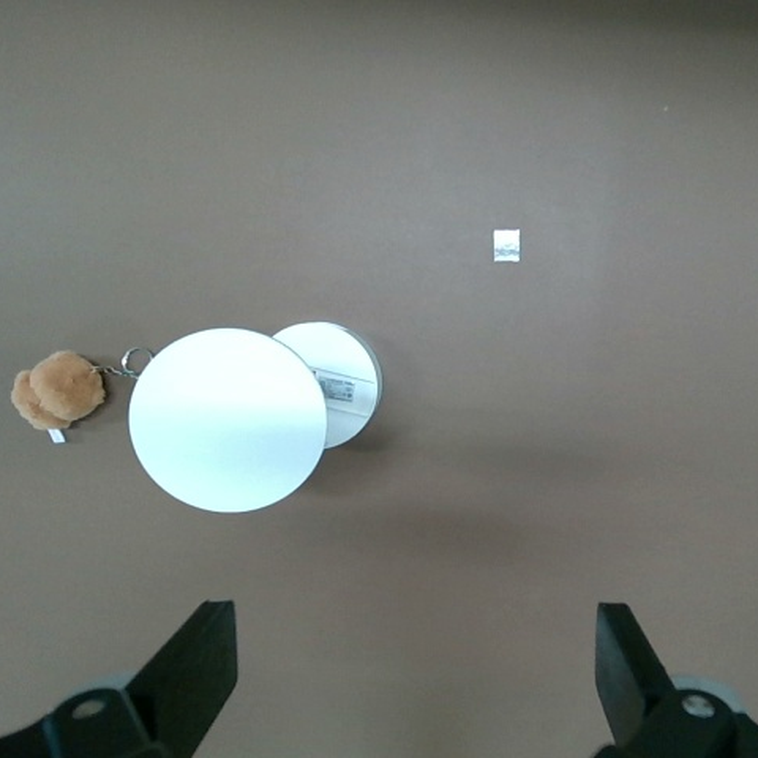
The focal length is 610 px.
hand-frame displacement to the white stand at x=226, y=420 ... 0.131 m to the left; 0.022 m up; 0.214 m forward
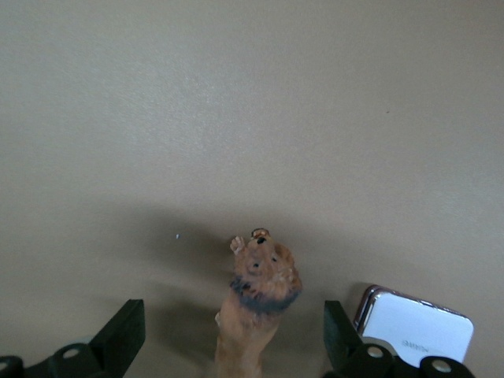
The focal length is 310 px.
hand-frame displacement to the phone at x=416, y=332 ... 0.121 m to the right; 0.038 m down; 0.041 m forward
